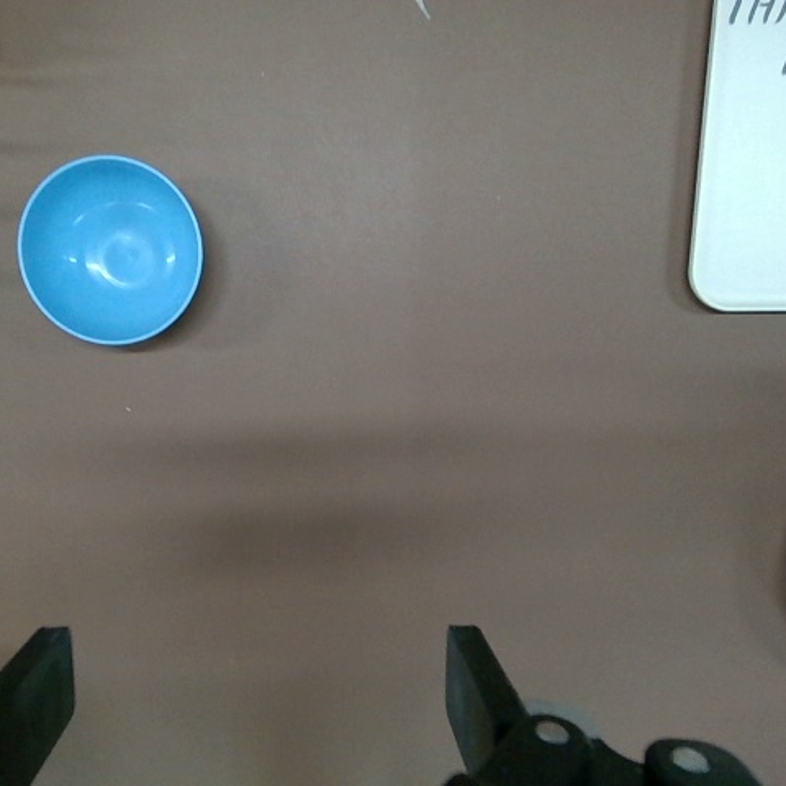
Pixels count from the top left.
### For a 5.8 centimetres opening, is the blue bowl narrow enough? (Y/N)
N.

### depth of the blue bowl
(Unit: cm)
Roughly 49.6 centimetres.

